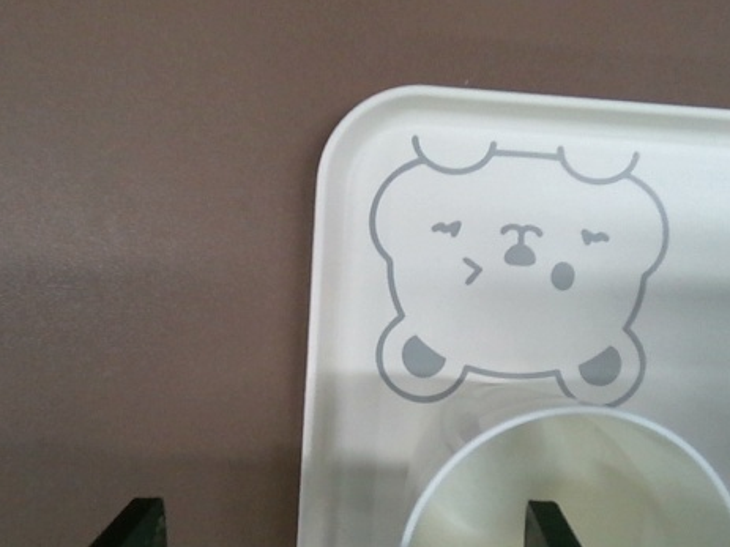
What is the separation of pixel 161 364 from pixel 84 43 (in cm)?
11.2

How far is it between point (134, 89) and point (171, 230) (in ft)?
0.163

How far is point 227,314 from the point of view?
8.31 inches

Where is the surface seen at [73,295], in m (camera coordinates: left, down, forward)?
(0.100, 0.008, 0.211)

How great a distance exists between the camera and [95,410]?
0.210 meters

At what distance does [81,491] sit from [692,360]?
21.8cm

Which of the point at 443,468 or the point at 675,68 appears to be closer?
the point at 443,468

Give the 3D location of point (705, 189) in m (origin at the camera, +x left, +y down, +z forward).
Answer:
(-0.119, -0.029, 0.210)

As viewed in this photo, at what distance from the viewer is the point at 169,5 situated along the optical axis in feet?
0.699

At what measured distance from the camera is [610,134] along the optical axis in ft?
0.690

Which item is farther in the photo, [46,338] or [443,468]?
[46,338]

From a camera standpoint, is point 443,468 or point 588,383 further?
point 588,383

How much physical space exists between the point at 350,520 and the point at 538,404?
76 millimetres

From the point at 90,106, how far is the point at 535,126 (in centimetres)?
15.2

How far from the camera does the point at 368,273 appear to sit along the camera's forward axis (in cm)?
20.9

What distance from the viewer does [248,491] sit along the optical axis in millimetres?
210

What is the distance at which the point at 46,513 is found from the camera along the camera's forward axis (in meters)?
0.209

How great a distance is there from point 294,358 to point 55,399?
8.3cm

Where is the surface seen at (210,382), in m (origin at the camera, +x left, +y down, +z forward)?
(0.053, 0.038, 0.211)

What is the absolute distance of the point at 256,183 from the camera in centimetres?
21.2

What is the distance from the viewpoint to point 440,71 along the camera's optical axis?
0.700 feet
